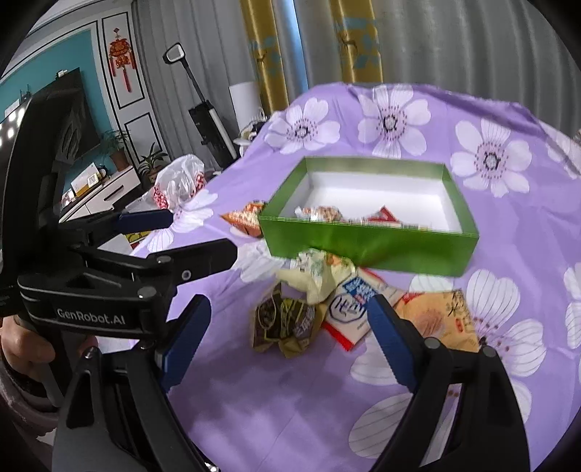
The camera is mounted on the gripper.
[request] I want to know how far the blue-and-white packet is from the camera. Answer in millimetres. No need to be exact.
[reply] 219 mm
[request] How far away does the pale packet at pixel <320, 272> sit from the point where this was shot (millimetres)? No need to be exact.
[reply] 223 mm
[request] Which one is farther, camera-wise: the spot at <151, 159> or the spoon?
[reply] spoon not found
[request] Please report how much more distance separates the camera from the vacuum at pixel <207, 116> than from the spot at <379, 410>. Answer in millimetres. No need to be exact.
[reply] 1049 mm
[request] The spot at <422, 348> — depth (millimetres)? No need to be exact.
[reply] 67 mm
[request] Camera-wise, the spot at <176, 369> or the spot at <262, 411>, which is closer?
[reply] the spot at <176, 369>
[request] Locate an orange packet and estimate the distance from the camera (millimetres).
[reply] <436, 320>, 167 mm
